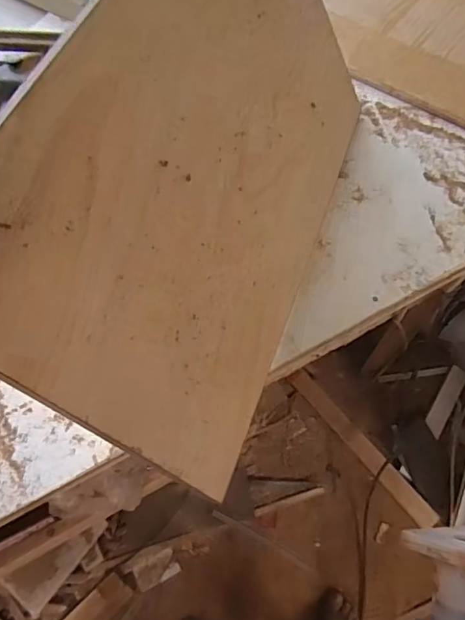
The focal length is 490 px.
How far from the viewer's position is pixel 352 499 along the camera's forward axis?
4.021ft

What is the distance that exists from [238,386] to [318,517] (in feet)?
2.856

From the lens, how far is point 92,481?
624 millimetres

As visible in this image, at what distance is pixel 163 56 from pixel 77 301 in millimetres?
216

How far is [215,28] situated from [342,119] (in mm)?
282

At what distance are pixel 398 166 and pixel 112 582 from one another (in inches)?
42.72

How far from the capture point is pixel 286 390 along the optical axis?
52.10 inches

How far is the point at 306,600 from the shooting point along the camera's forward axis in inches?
44.27

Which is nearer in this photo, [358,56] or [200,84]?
[200,84]

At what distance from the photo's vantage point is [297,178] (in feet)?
1.954

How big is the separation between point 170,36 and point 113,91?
0.290 feet

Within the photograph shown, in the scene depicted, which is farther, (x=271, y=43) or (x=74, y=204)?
(x=271, y=43)

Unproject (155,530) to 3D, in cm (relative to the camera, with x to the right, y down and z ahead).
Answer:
(-19.0, 54.4, 116.8)

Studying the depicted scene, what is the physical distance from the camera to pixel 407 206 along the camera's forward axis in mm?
679

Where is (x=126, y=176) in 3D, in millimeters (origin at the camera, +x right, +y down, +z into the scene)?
(-83, -104, 379)

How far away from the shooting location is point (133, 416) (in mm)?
386

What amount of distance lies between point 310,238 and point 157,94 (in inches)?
11.49

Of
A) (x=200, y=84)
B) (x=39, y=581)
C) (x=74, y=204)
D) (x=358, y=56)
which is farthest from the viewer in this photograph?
(x=39, y=581)

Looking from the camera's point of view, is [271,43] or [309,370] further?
[309,370]

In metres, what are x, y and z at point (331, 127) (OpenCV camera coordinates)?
(0.129, -0.240, 0.662)

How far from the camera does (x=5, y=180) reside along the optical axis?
29.7 centimetres

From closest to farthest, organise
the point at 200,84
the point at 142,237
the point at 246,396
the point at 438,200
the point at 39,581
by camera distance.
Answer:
1. the point at 142,237
2. the point at 200,84
3. the point at 246,396
4. the point at 438,200
5. the point at 39,581

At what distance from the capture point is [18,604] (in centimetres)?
107.5
